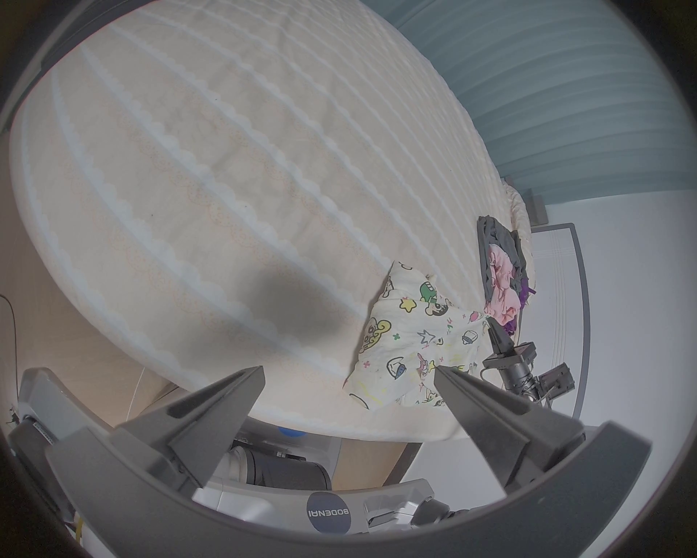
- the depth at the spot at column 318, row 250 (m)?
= 0.21
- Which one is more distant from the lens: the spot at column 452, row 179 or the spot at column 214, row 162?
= spot at column 452, row 179
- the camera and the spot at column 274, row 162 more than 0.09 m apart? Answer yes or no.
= yes
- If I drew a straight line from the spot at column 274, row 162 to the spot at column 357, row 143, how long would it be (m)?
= 0.14
